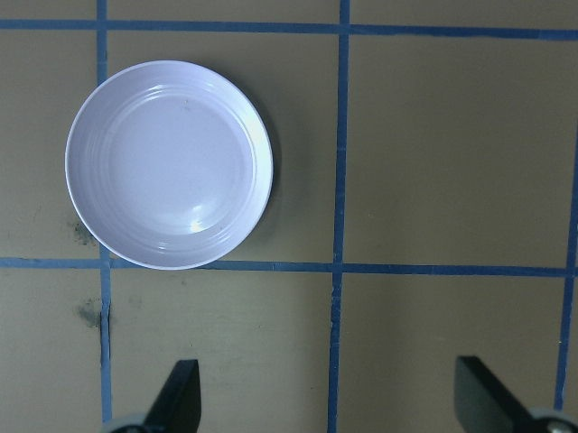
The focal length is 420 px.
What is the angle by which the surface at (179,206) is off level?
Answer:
1 deg
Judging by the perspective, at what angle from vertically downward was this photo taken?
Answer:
5 deg
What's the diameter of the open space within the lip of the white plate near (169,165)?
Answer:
0.188 m
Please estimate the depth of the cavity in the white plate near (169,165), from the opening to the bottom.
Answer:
0.024 m
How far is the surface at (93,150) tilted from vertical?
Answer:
54 deg
